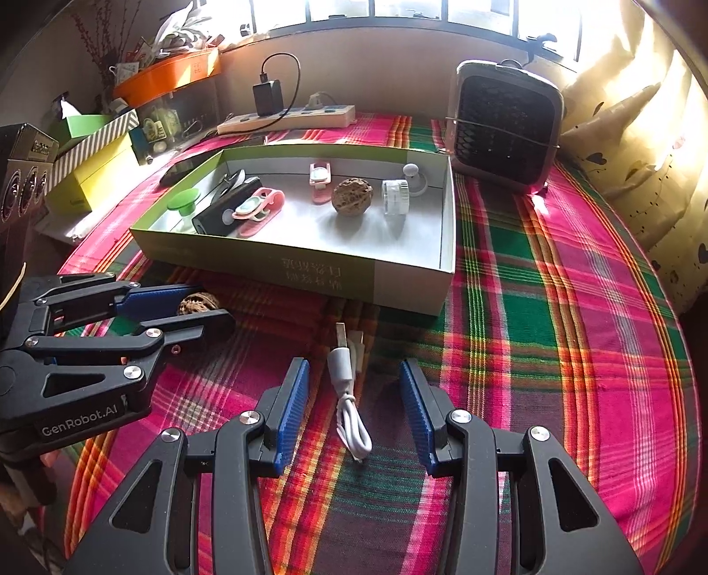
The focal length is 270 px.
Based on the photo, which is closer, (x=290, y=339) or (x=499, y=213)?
(x=290, y=339)

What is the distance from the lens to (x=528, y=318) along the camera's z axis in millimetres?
142

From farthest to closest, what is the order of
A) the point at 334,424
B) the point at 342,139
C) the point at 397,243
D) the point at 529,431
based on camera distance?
the point at 342,139, the point at 397,243, the point at 334,424, the point at 529,431

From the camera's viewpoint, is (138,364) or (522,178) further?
(522,178)

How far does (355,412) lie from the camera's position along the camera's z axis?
0.354ft

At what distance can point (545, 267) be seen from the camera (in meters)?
0.169

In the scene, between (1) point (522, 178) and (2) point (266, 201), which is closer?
(2) point (266, 201)

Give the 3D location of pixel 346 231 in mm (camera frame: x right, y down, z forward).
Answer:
(-4, -47, 194)

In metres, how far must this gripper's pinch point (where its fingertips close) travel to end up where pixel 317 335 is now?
0.028

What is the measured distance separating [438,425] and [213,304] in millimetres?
123

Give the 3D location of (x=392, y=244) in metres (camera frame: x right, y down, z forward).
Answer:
(0.027, -0.035, 0.182)

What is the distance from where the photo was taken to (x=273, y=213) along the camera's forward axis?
0.209m

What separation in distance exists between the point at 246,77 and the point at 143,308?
25.18 inches

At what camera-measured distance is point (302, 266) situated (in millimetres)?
141

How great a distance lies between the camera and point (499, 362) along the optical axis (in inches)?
4.97

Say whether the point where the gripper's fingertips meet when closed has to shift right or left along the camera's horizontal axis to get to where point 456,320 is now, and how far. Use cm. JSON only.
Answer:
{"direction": "right", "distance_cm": 5.7}

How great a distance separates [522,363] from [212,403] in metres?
0.165

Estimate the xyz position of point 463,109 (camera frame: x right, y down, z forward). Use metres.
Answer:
(0.105, -0.179, 0.199)

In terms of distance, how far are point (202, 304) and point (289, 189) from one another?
15.2 centimetres

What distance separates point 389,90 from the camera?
0.425 metres

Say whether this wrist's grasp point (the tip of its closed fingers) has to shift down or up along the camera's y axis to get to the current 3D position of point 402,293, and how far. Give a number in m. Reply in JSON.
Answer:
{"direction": "up", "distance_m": 0.038}

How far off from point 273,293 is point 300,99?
546mm

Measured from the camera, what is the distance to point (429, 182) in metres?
0.227

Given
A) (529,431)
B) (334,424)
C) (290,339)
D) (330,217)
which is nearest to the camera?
(529,431)

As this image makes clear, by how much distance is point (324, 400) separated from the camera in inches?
4.71

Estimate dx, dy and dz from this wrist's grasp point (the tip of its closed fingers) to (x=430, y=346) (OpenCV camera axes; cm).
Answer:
(3.9, -1.0, 0.6)

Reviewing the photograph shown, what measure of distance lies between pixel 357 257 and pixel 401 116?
0.452 metres
